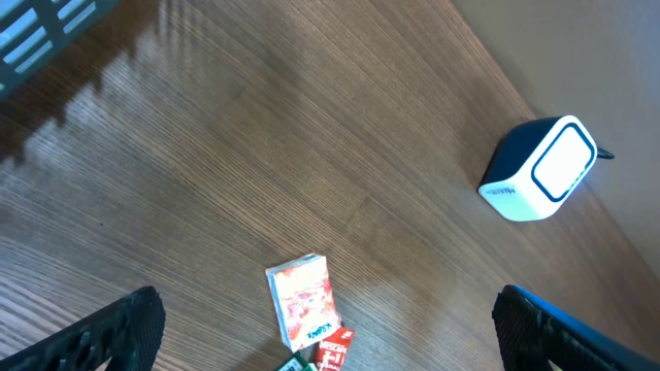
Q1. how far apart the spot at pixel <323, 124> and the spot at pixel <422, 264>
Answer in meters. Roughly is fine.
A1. Roughly 0.20 metres.

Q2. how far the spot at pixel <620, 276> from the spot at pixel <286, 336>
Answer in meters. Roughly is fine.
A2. Around 0.65 metres, point to point.

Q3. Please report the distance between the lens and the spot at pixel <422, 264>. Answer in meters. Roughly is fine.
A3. The spot at pixel <422, 264> sits about 0.39 metres away.

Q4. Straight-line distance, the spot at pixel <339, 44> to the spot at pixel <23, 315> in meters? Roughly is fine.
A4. The distance is about 0.35 metres.

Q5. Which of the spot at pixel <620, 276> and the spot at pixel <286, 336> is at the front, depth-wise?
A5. The spot at pixel <286, 336>, I think.

